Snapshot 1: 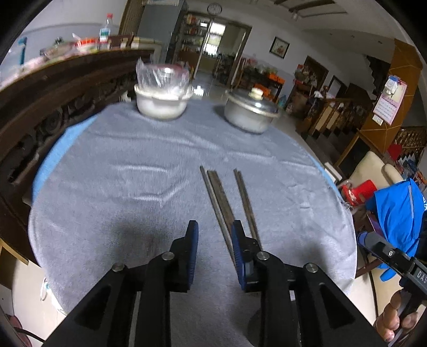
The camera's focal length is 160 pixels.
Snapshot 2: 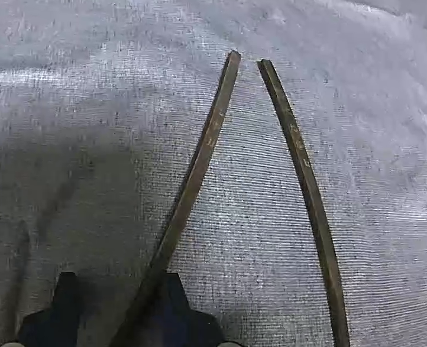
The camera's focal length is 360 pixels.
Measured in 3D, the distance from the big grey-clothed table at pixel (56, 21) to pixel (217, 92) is 4 in.
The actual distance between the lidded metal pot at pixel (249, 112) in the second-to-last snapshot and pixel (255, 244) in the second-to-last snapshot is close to 19 in.
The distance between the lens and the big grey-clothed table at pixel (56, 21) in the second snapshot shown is 7 in.
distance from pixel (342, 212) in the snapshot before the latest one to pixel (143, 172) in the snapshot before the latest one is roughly 22 in
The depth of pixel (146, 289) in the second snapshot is 5 in.
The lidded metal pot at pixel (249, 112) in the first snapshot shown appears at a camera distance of 19 in.
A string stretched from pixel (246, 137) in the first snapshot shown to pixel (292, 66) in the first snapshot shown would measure 192 in.
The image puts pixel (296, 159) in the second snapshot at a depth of 7 in.
